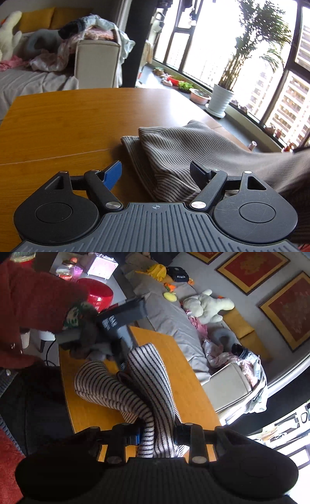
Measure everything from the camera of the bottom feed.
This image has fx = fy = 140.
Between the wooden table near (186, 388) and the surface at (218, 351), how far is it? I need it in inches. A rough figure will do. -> Approximately 34 in.
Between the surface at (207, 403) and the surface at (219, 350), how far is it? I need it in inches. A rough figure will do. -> Approximately 33 in.
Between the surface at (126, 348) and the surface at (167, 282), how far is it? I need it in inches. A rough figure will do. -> Approximately 82 in.
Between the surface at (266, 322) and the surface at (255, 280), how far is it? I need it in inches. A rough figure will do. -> Approximately 25 in.
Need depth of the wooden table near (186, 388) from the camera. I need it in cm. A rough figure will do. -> Approximately 53 cm.
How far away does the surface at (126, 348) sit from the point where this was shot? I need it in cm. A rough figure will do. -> Approximately 23 cm.
